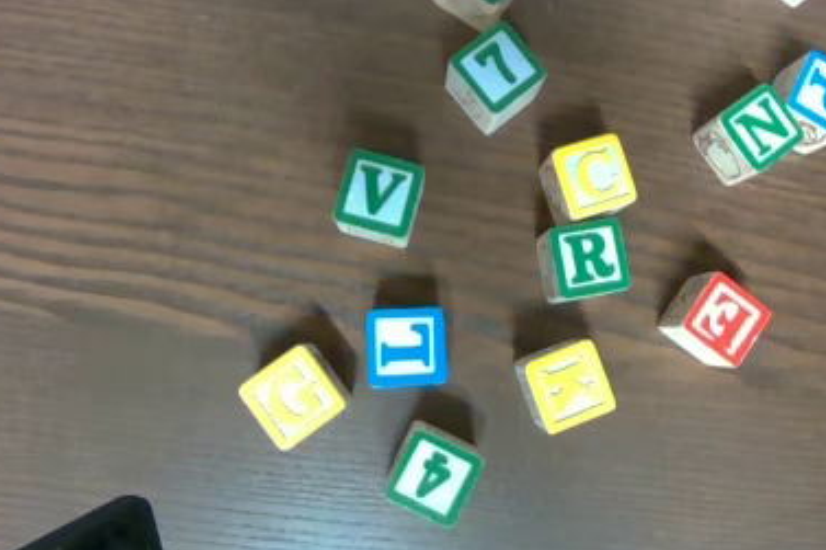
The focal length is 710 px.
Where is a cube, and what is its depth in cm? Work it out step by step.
Location: (292, 395)
Endpoints: (258, 422), (329, 370)
Apparent size = √((329 - 258)² + (422 - 370)²) = 88 px
Physical size ≈ 3.3 cm
Distance = focal length × physical size / apparent size = 710 × 3.3 / 88 = 26.6 cm
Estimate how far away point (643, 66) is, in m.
0.330
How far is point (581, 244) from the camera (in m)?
0.289
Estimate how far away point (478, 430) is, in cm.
30.9
